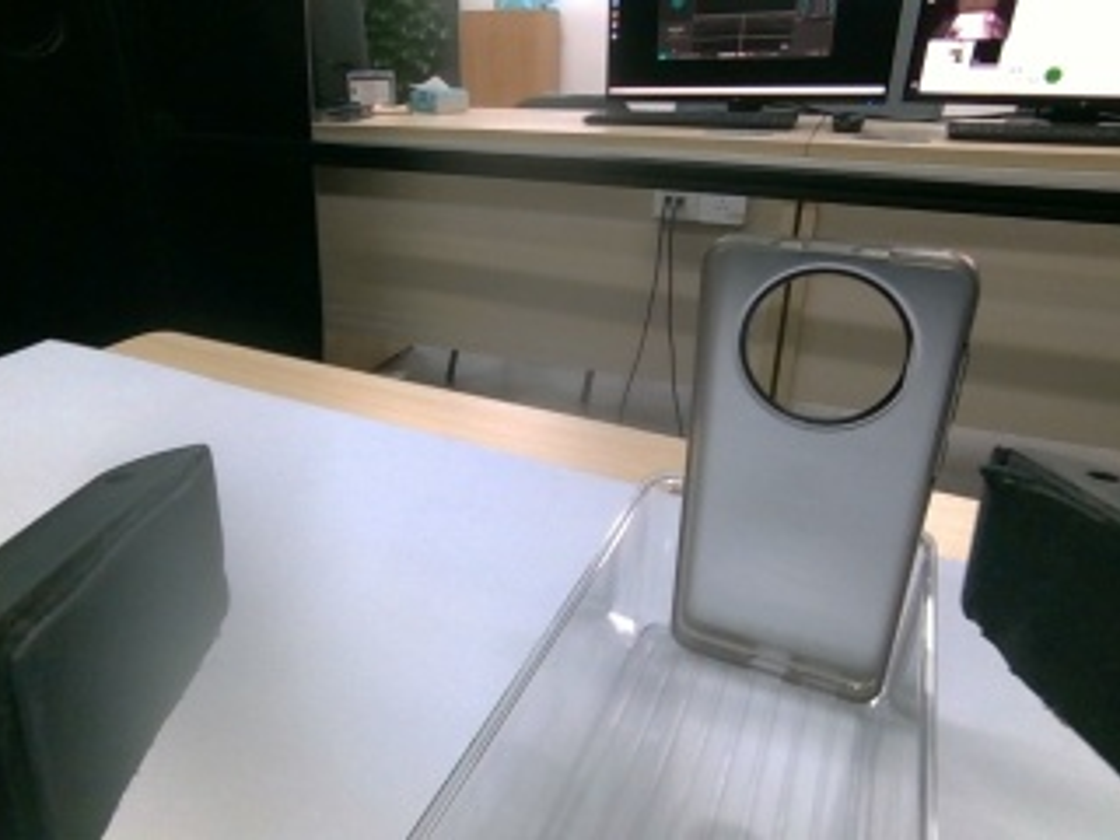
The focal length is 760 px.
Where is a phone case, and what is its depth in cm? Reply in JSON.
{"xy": [806, 488], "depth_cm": 26.1}
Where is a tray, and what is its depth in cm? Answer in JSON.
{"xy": [645, 743], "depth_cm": 26.6}
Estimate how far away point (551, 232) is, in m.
1.57
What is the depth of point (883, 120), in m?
1.53
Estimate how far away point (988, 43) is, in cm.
139.6
